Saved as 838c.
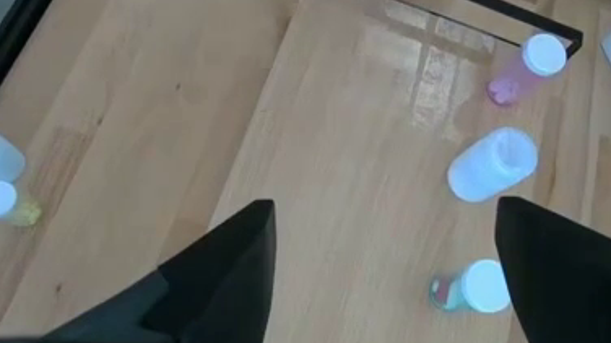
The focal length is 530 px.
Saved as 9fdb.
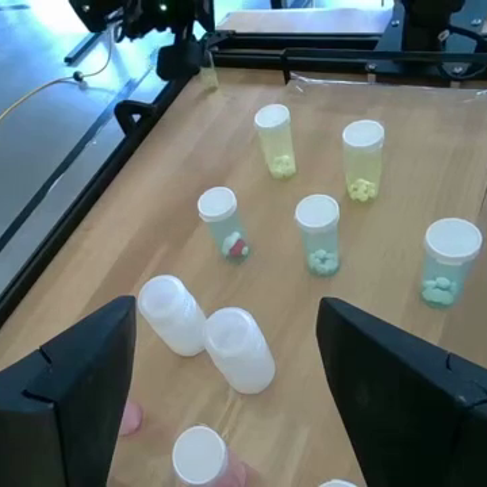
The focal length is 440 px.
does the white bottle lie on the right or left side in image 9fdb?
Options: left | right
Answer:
left
